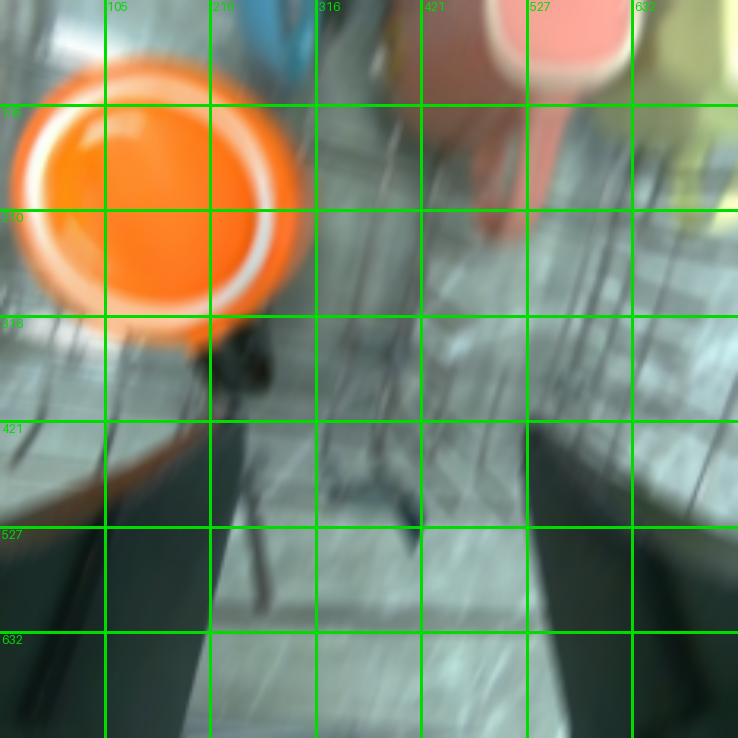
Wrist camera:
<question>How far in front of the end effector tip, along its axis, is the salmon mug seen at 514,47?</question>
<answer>102 millimeters</answer>
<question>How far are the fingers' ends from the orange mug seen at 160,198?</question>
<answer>95 millimeters</answer>
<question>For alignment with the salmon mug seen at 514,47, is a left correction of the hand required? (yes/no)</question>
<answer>no</answer>
